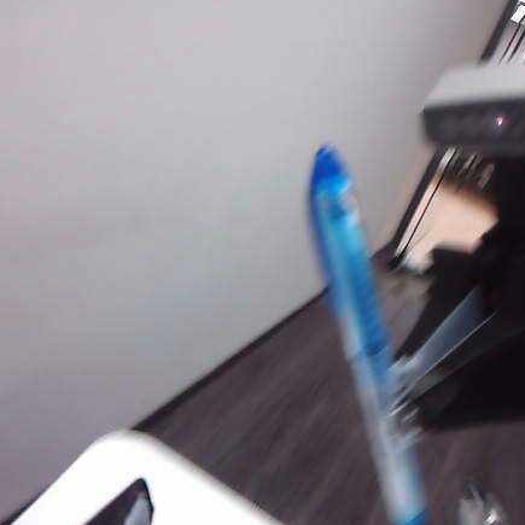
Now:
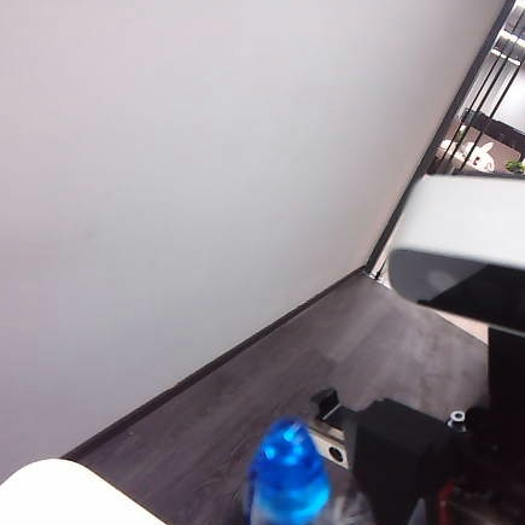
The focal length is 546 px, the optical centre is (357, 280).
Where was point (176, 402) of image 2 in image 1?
[216, 385]
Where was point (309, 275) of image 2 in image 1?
hidden
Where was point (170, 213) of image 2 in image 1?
[203, 202]
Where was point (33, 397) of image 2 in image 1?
[84, 385]
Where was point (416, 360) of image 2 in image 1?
hidden
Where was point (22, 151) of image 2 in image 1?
[65, 150]
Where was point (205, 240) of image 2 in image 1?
[237, 227]
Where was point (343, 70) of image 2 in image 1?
[363, 49]
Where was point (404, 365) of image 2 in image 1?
hidden
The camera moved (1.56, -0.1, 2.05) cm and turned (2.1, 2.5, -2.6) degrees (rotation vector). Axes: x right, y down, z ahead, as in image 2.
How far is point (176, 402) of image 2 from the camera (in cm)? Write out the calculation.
Match in image 1: (216, 385)
Lens distortion: small
Corrected for the turn = (216, 385) rotated by (-2.1, -2.5, 2.6) degrees = (184, 400)
Parallax in x = 184 - 176 = 8 px, too small to triangulate
Depth: about 185.2 cm
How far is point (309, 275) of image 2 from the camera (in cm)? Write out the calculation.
Match in image 1: hidden, so can't triangulate
Depth: about 243.2 cm
